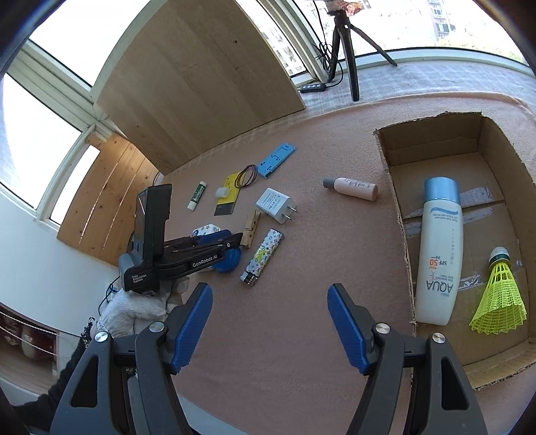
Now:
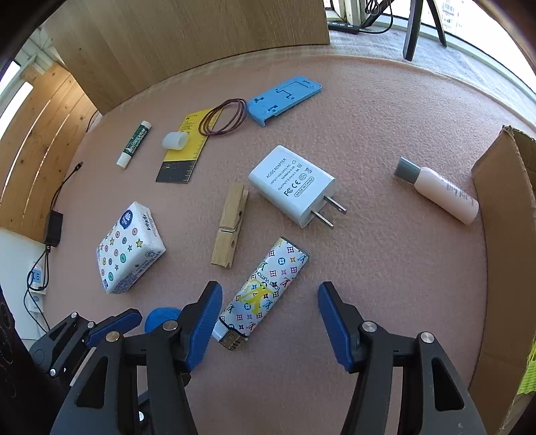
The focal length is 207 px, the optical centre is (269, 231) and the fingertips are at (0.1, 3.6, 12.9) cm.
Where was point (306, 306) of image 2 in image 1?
[283, 257]
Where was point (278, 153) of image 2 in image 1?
[267, 191]
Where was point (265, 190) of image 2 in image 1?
[263, 209]
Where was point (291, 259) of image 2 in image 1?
[274, 236]
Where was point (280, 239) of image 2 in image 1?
[271, 229]
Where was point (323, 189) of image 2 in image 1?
[284, 202]
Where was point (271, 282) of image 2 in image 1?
[266, 247]
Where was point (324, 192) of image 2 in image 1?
[286, 204]
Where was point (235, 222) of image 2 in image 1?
[251, 226]
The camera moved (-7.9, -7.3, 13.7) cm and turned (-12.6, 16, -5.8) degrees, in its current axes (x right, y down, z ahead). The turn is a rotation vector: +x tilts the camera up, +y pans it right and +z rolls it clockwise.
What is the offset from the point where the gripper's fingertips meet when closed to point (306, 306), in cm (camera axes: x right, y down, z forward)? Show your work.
In image 1: (283, 257)
Lens distortion: small
With the camera's turn undone = (283, 257) rotated by (12.6, -16, 5.8) degrees = (224, 209)
Disparity in y = 209 - 306 = -97 px
Pixels from centre = 209 - 231 = -22 px
Depth = (focal length × move down - pixels from centre × move ahead) / disparity = (207 × (-7.3) - (-22) × 13.7) / (-97) = (-1511.1 - (-301.4)) / (-97) = -1209.7 / (-97) = 12.5 cm
Right of the camera ≈ 2.4 cm
Down from the camera ≈ 4.8 cm
From the fingertips = (right, down, depth) - fingertips = (2.4, 4.8, 12.5) - (0.1, 3.6, 12.9) = (2.3, 1.2, -0.4) cm
Between the fingers? maybe
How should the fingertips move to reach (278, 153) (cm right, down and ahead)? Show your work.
In image 1: (267, 191)
Lens distortion: small
With the camera's turn undone = (267, 191) rotated by (12.6, -16, 5.8) degrees = (212, 135)
Disparity in x = 212 - 278 = -66 px
Pixels from centre = 212 - 269 = -57 px
Depth = (focal length × move right - pixels from centre × move ahead) / disparity = (207 × (-7.9) - (-57) × 13.7) / (-66) = (-1635.3 - (-780.9)) / (-66) = -854.4 / (-66) = 12.9 cm
Right of the camera ≈ 0.6 cm
Down from the camera ≈ -5.2 cm
From the fingertips = (right, down, depth) - fingertips = (0.6, -5.2, 12.9) - (0.1, 3.6, 12.9) = (0.5, -8.8, 0.0) cm
Between the fingers? no
